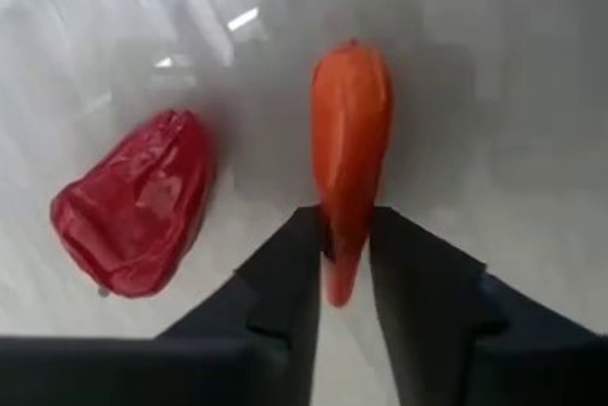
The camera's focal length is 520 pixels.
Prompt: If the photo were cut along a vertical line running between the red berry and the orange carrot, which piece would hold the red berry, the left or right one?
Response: Left.

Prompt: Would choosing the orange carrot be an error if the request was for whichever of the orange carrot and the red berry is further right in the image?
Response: No.

